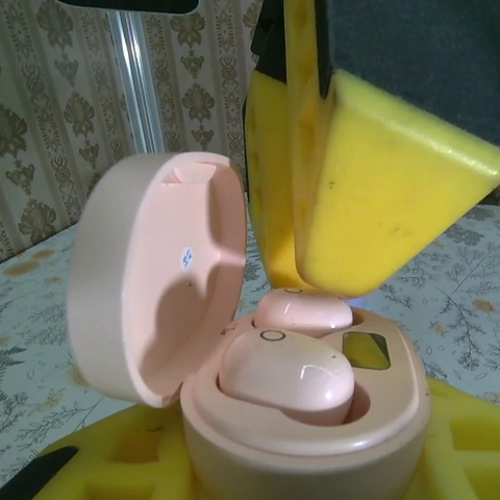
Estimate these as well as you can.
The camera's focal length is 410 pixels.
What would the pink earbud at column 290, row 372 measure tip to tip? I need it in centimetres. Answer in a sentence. Physically, the pink earbud at column 290, row 372 is about 2.0 cm in length.
